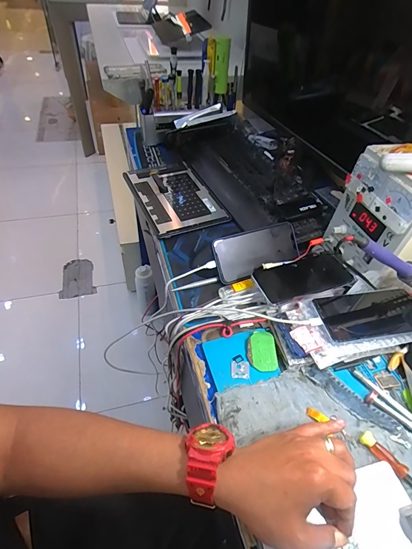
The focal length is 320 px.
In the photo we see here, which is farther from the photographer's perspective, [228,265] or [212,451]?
[228,265]

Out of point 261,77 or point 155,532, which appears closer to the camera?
point 155,532

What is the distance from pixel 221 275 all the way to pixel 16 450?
0.36 m

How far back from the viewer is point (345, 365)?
0.45 metres

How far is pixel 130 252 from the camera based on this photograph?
1.37 m

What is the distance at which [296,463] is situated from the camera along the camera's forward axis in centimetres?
30.7

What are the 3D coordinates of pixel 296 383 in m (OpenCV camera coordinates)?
(0.122, 0.147, 0.433)

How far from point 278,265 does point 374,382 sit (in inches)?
8.79

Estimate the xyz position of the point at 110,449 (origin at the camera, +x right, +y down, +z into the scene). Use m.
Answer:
(-0.097, 0.177, 0.326)

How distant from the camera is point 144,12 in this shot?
2252mm

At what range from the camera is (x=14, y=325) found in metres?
1.53

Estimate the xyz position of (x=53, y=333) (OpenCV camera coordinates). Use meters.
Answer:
(-0.739, 0.287, 1.558)

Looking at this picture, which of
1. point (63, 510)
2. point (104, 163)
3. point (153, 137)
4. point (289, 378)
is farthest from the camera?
point (104, 163)

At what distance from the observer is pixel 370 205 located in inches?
19.33

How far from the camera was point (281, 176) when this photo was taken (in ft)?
2.45

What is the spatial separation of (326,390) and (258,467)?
0.16 metres

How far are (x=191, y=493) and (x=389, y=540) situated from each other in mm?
201

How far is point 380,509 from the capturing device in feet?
1.09

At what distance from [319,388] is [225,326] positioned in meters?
0.15

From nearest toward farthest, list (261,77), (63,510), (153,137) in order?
1. (63,510)
2. (153,137)
3. (261,77)

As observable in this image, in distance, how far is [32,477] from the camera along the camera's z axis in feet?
1.05

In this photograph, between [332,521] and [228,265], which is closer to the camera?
[332,521]

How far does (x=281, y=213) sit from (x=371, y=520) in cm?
48.1
